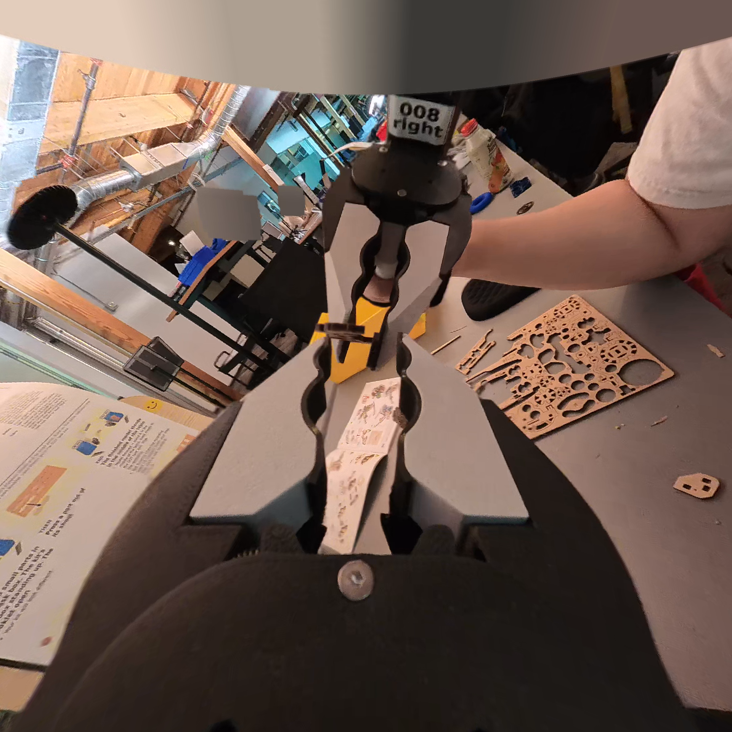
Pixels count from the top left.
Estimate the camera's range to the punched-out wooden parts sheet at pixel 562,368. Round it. 36 centimetres
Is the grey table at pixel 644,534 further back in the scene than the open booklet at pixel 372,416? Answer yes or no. no
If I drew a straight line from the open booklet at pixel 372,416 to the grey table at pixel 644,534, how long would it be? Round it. 39 centimetres
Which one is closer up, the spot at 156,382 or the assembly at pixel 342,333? the assembly at pixel 342,333
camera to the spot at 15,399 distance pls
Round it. 45 centimetres
